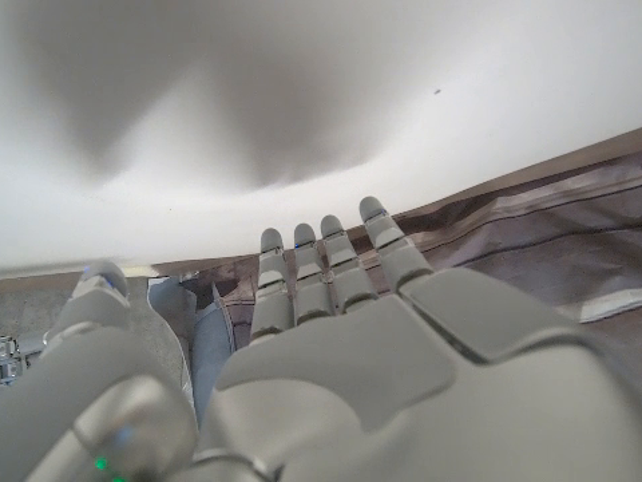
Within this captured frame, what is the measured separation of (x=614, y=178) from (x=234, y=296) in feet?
2.736

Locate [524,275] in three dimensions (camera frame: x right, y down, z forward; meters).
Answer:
(0.318, 0.050, 0.511)

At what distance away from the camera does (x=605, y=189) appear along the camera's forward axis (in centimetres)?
47.6

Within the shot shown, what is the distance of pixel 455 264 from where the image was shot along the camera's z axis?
55.2cm

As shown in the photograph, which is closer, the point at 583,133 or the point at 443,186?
the point at 583,133

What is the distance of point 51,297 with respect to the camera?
0.678 metres

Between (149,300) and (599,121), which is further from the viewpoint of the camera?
(149,300)

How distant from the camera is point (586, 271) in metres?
0.479

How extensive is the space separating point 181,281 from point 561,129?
1.055 metres

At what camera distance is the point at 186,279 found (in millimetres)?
1018

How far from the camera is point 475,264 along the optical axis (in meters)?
0.538

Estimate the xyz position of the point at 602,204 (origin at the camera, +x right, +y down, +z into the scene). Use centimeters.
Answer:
(40.0, -4.8, 48.0)

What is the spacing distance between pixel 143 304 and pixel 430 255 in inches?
32.92

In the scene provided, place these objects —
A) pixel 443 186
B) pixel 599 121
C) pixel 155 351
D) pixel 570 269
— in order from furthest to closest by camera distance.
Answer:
1. pixel 155 351
2. pixel 570 269
3. pixel 443 186
4. pixel 599 121

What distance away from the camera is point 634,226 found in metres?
0.458

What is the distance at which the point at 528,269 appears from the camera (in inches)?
20.11

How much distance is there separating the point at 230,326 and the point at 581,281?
801 mm

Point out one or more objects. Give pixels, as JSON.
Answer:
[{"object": "foam", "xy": [268, 81]}]
